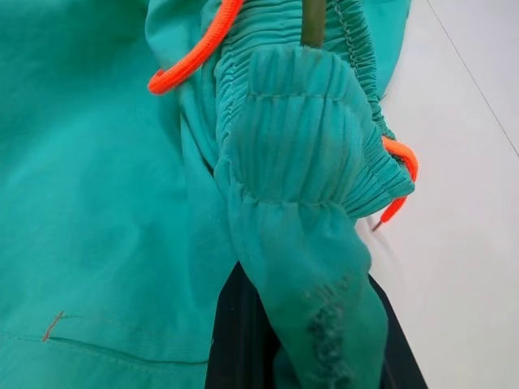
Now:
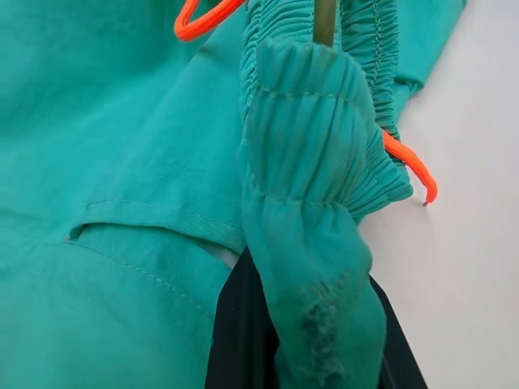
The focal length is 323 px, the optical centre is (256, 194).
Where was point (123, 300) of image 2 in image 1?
out of view
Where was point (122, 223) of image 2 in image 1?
out of view
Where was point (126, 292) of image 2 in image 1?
out of view
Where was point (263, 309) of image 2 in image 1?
on the gripper
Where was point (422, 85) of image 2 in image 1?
hidden
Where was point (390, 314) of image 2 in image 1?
on the gripper
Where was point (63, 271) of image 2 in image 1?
out of view
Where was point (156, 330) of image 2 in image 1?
out of view
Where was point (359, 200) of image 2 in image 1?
on the gripper
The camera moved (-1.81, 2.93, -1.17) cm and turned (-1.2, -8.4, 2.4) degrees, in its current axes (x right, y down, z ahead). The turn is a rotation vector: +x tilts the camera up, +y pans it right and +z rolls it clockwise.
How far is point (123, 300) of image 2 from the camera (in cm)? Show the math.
Match in image 1: out of view, so can't triangulate
Estimated depth ≈ 8.9 cm
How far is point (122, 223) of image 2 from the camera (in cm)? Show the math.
Match in image 1: out of view, so can't triangulate
Estimated depth ≈ 9.5 cm
